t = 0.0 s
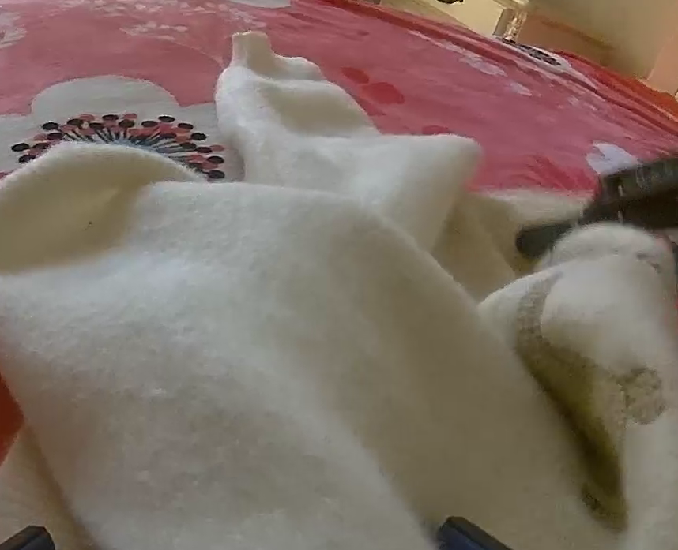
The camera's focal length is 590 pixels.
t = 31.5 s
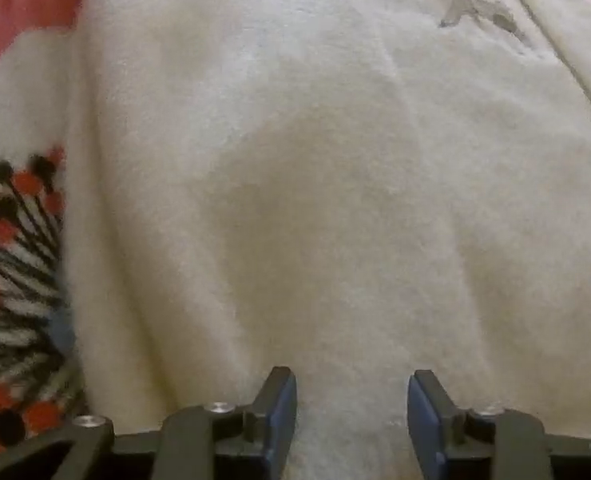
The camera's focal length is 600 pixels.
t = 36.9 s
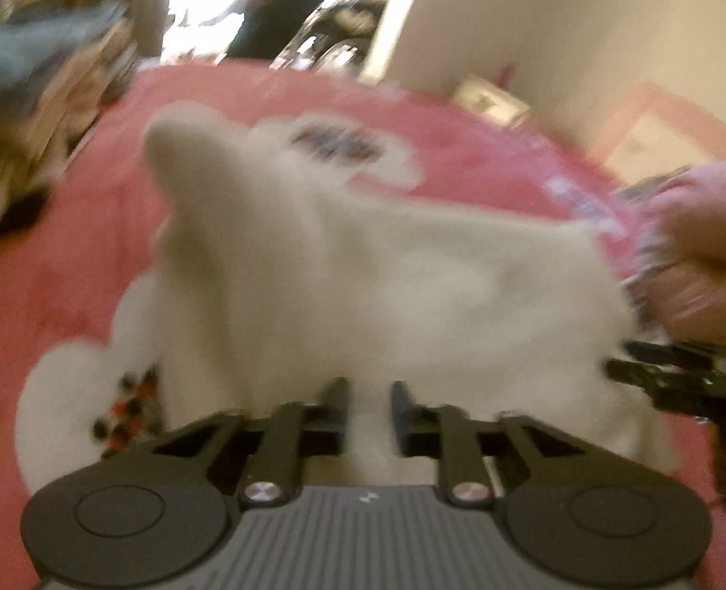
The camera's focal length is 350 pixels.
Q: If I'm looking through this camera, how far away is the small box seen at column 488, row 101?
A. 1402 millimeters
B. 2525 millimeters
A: A.
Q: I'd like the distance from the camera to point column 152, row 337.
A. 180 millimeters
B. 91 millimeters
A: A.
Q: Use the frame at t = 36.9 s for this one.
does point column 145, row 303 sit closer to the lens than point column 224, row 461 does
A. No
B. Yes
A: A.
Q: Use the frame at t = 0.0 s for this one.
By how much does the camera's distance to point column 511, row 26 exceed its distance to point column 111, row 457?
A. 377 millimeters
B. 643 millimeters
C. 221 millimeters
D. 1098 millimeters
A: D.
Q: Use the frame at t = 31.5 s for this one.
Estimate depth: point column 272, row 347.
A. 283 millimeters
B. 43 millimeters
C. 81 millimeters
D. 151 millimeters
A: D.
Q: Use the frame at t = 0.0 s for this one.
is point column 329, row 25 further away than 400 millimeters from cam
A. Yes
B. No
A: A.
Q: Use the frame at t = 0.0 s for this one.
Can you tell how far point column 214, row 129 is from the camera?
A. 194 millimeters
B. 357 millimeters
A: B.
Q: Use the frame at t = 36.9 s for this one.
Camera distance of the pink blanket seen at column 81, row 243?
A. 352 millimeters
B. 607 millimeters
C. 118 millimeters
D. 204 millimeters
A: D.
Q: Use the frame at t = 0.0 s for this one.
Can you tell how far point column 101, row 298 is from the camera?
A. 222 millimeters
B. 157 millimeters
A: B.
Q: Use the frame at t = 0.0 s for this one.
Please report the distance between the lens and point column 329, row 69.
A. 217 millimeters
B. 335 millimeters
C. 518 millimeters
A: C.
